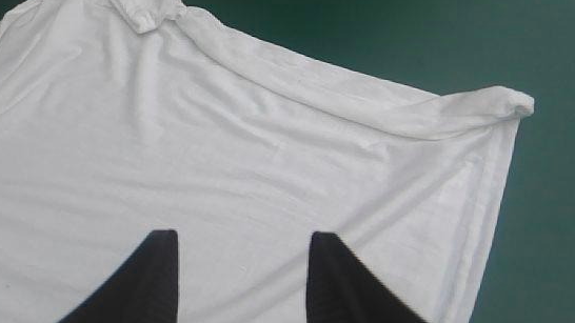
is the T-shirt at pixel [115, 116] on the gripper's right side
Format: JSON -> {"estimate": false}
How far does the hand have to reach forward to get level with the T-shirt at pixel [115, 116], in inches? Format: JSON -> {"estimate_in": 16.3}
